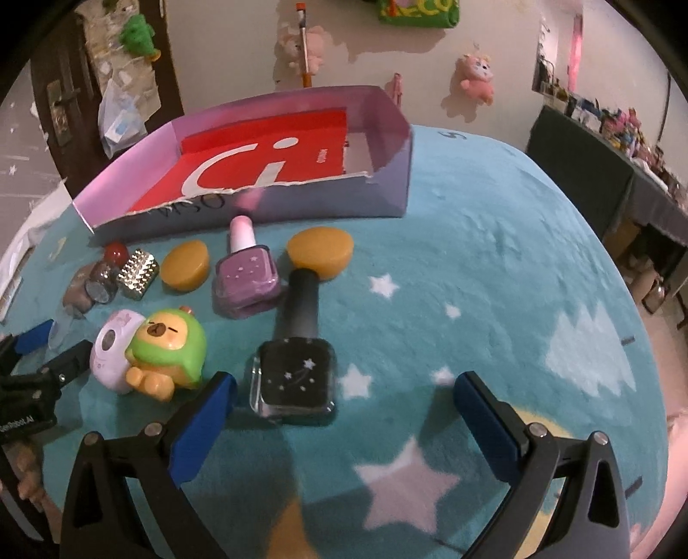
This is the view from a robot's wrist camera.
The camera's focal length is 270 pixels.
- How much distance separates the camera from point (273,467)?
- Roughly 9.2 centimetres.
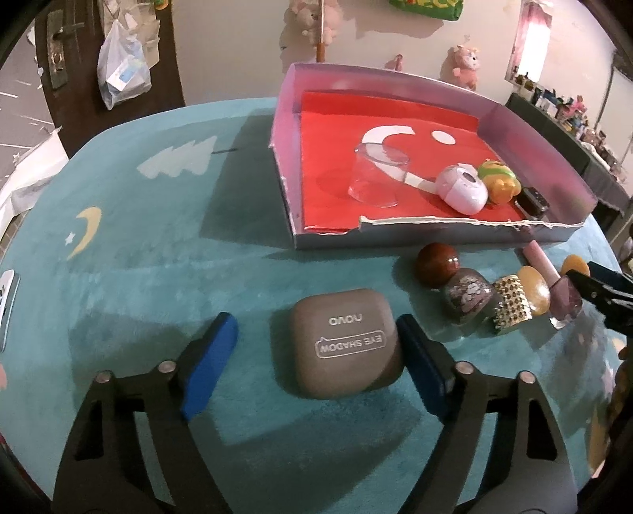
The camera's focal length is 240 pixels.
- How much distance separates the camera from point (266,198)?
- Roughly 17.0 centimetres.
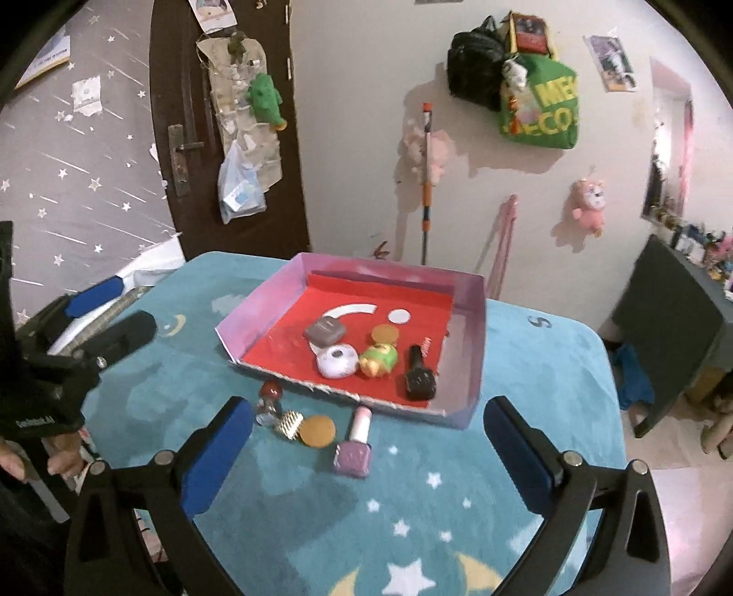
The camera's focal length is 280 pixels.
- How much distance separates the camera from point (294,122)?
- Roughly 112.5 centimetres.
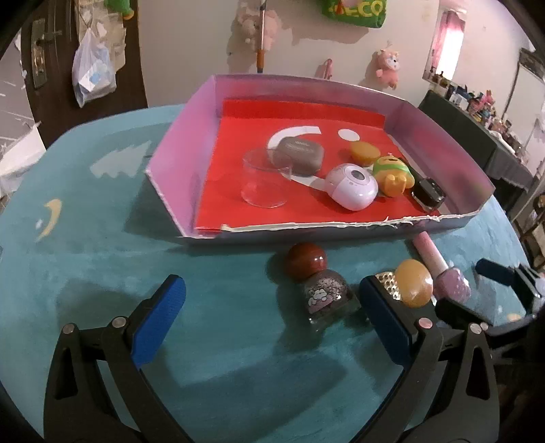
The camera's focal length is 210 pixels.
- How much distance separates the camera from point (228,288)?
- Roughly 12.6 centimetres.
